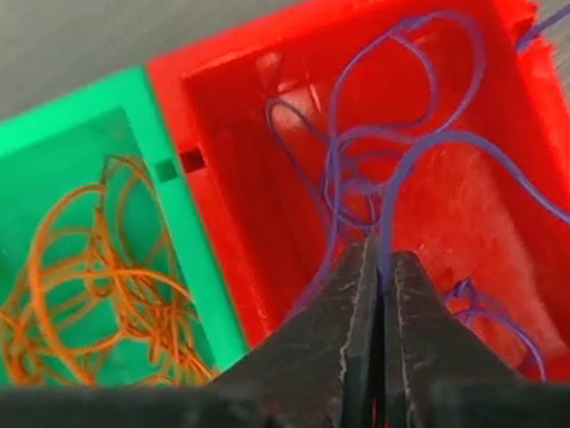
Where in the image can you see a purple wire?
(522, 181)

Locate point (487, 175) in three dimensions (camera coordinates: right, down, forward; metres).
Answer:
(0.083, -0.015, 0.297)

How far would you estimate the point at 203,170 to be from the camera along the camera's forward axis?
241 millimetres

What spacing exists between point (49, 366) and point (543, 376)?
0.652 feet

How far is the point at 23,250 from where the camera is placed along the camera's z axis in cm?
32.5

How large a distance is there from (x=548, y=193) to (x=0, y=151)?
6.94 inches

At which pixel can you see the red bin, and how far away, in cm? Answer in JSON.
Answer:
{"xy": [340, 2], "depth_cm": 23.3}

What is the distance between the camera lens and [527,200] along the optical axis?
0.932ft

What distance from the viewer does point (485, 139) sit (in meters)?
0.290

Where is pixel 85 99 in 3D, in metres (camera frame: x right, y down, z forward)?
(-0.062, -0.037, 0.249)

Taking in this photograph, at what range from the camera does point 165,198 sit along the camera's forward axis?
24.2 centimetres

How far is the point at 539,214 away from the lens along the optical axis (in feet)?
0.905

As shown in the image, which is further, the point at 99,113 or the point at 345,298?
the point at 99,113

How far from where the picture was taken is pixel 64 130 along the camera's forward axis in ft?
0.826

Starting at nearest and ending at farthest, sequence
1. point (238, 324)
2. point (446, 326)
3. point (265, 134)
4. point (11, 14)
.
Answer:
point (446, 326)
point (238, 324)
point (265, 134)
point (11, 14)

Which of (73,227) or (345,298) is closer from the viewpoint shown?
(345,298)

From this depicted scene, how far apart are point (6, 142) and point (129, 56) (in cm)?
9.2

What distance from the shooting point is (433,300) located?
0.110 metres

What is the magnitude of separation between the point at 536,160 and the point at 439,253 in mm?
76
